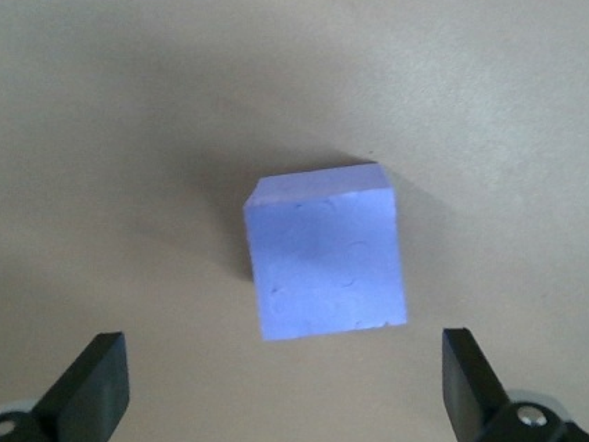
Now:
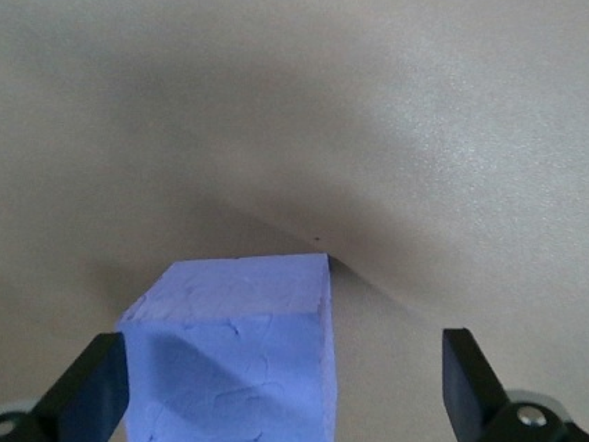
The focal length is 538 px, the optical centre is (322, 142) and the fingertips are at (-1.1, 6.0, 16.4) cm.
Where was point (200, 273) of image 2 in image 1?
[286, 181]
